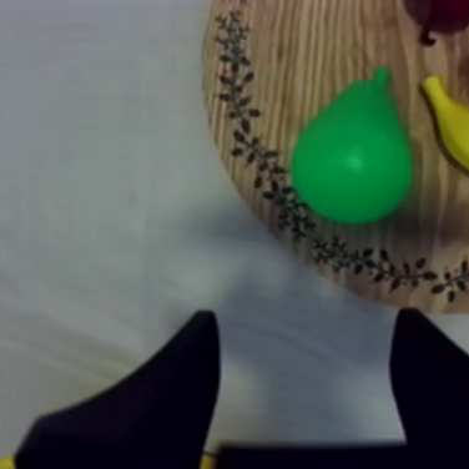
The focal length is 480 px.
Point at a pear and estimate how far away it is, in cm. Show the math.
Pixel: (352, 155)
Opposite edges: (334, 102), (368, 221)
Size in the image = √((368 - 334)² + (221 - 102)²) = 124 px
Real size ≈ 7.0 cm
Depth = focal length · real size / size in the image = 480 · 7.0 / 124 = 27.1 cm
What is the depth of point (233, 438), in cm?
37.7
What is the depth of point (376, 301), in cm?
32.8
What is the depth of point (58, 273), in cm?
37.1
